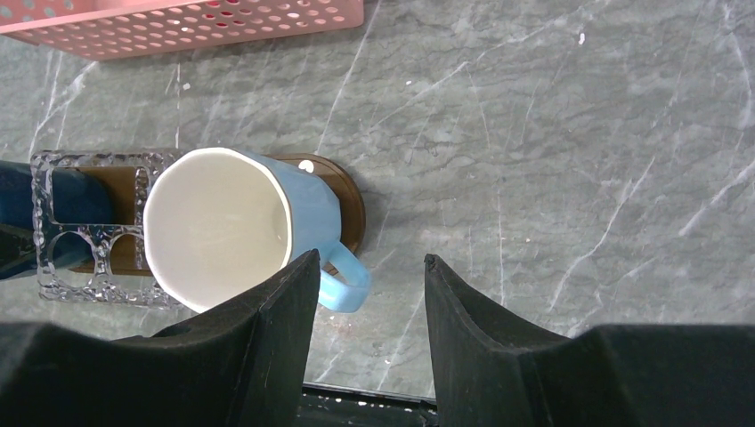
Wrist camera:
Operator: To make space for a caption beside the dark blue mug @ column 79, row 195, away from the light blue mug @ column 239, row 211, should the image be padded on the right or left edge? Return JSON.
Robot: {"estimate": "left"}
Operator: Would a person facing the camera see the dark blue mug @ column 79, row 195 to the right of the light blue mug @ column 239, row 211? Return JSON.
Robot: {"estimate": "yes"}
